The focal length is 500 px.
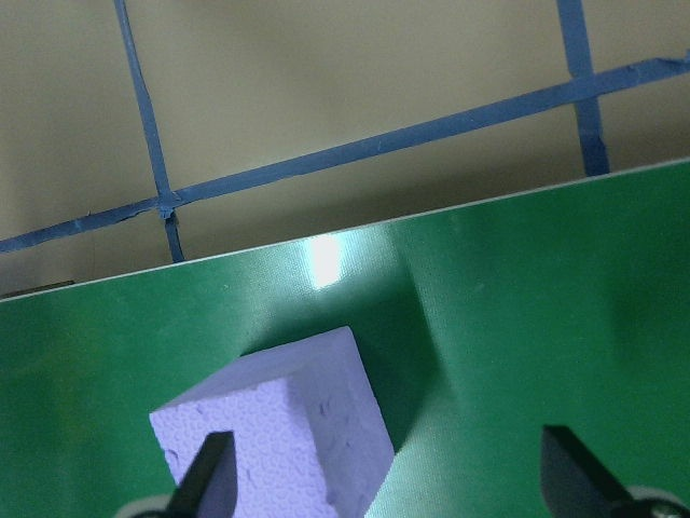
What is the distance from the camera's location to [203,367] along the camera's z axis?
0.773 feet

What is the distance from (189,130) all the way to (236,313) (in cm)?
13.7

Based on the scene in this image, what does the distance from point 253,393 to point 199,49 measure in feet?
0.722

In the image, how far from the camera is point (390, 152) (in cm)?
26.2

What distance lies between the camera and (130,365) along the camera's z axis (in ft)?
0.823

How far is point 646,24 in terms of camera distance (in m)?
0.216

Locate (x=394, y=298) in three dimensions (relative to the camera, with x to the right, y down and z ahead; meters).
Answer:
(0.018, 0.016, 0.199)

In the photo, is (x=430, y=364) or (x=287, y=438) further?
(x=430, y=364)

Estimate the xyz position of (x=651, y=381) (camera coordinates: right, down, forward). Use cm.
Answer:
(10.5, 4.3, 17.2)

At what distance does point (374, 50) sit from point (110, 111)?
18.0 cm

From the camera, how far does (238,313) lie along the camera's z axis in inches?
8.85

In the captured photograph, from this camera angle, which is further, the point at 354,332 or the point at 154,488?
the point at 154,488

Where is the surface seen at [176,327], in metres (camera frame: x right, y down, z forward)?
(-0.083, 0.033, 0.238)

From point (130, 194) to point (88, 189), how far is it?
3.6 centimetres

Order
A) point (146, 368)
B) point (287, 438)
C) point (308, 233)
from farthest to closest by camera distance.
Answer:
1. point (308, 233)
2. point (146, 368)
3. point (287, 438)

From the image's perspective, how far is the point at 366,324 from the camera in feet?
0.671

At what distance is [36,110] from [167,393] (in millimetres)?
233

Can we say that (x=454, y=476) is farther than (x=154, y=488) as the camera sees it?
No

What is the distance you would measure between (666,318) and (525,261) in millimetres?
49

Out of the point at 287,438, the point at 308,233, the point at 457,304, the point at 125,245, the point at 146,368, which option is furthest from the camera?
the point at 125,245

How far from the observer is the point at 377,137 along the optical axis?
0.263 meters

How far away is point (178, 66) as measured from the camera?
0.983 feet

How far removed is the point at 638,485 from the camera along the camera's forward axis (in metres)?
0.178
